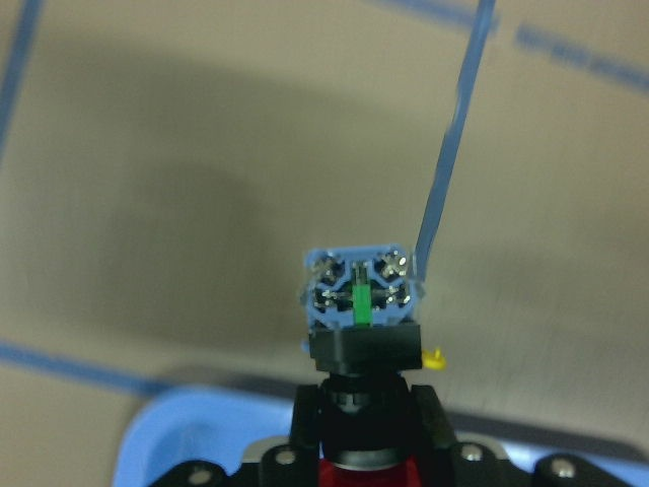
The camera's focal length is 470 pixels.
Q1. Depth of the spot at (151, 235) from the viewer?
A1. ~25.6 cm

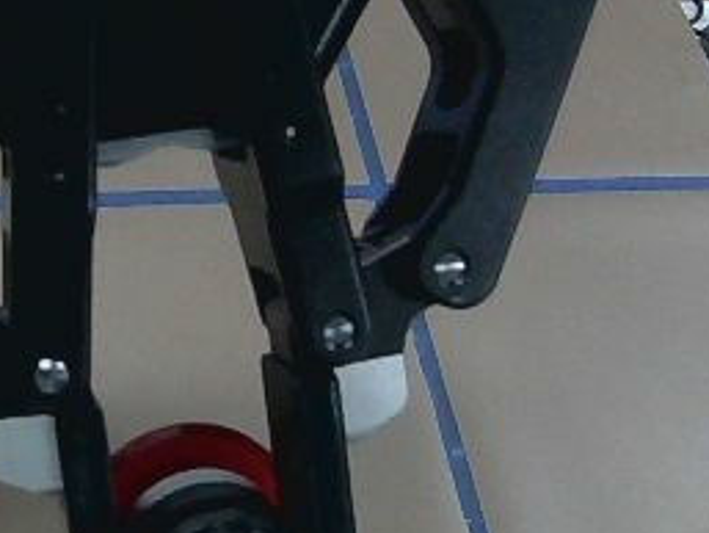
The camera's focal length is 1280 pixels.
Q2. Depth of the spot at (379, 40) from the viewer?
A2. ~80.8 cm

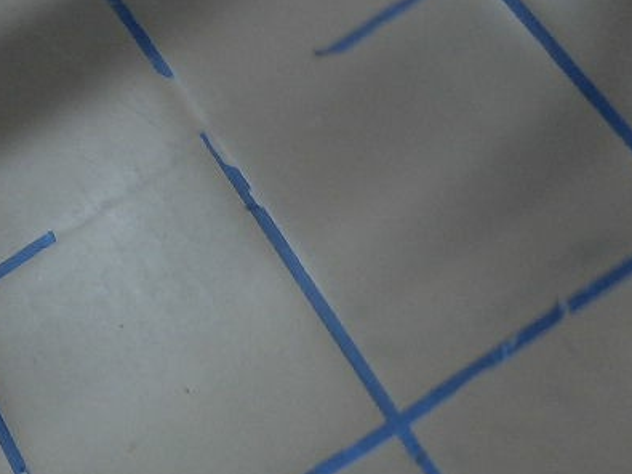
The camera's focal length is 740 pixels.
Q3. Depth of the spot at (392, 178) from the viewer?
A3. ~53.1 cm

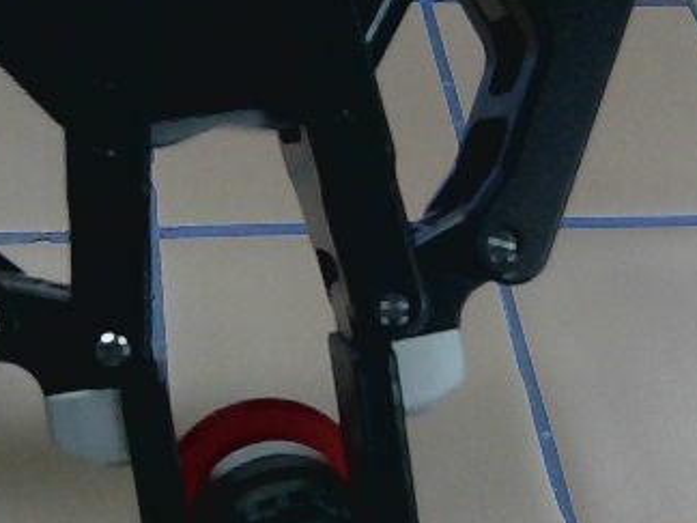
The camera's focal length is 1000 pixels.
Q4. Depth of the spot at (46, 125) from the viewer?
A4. ~71.5 cm

